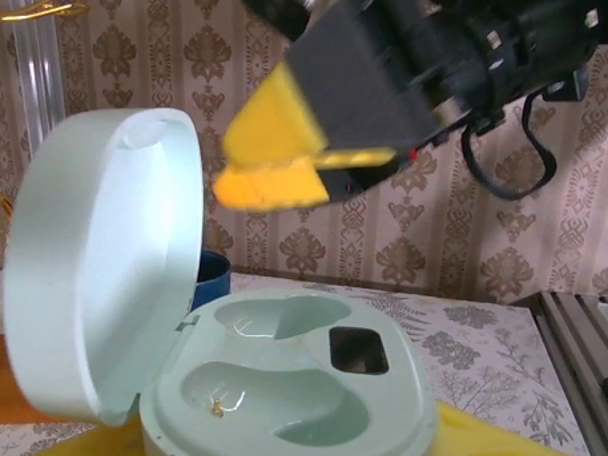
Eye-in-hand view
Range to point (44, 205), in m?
Approximately 0.058 m.
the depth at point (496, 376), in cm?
Approximately 51.0 cm.
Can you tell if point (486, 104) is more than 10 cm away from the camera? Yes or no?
Yes.
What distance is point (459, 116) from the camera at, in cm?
Approximately 21.9 cm.
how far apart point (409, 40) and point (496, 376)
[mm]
Approximately 410 mm.
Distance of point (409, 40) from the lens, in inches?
Approximately 7.7 in.
